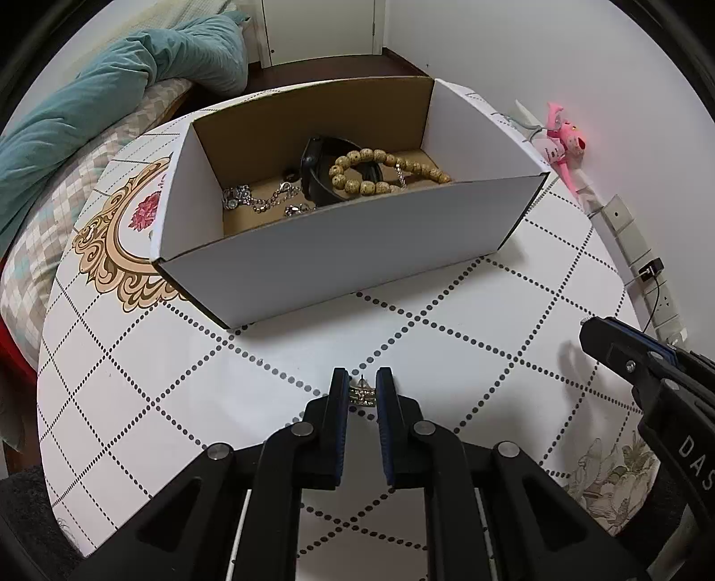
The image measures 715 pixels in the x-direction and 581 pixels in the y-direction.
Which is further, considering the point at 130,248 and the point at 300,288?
the point at 130,248

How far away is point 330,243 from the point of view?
0.10m

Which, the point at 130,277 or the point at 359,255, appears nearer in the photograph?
the point at 359,255

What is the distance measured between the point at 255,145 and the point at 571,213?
270 millimetres

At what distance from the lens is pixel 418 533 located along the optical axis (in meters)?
0.10

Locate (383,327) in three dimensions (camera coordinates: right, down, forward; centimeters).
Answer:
(1.2, 1.2, 14.3)

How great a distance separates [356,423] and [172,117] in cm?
95.2

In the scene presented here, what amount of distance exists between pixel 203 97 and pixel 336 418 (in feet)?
4.51

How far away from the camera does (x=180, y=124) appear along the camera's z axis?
24.9 centimetres

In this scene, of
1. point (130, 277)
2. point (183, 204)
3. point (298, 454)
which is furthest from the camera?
point (130, 277)

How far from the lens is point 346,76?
1.22 m

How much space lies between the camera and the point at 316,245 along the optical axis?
10.2 centimetres

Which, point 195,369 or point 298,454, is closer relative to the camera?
point 298,454

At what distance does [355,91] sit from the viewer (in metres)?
0.14

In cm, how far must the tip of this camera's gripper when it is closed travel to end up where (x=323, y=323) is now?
3.3

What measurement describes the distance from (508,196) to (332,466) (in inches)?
5.15

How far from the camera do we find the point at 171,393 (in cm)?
12.3

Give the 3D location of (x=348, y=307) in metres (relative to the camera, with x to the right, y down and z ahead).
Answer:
(-0.006, 0.002, 0.147)

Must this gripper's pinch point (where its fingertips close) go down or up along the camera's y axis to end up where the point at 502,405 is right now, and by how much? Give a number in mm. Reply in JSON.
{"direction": "down", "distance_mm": 19}

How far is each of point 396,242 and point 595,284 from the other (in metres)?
0.17

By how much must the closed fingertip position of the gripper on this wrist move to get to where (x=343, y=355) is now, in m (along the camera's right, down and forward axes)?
(-0.008, -0.009, 0.006)

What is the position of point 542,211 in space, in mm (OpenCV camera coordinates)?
(154, -78, 184)

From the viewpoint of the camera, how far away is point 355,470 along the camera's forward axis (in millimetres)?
113

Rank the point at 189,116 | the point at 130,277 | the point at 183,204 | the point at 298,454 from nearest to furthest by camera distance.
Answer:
the point at 298,454 → the point at 183,204 → the point at 130,277 → the point at 189,116

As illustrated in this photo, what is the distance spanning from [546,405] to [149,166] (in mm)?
418

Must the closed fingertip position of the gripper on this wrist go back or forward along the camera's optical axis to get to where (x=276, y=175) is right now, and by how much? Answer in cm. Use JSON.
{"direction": "forward", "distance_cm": 5.5}

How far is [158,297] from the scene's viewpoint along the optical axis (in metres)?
0.15
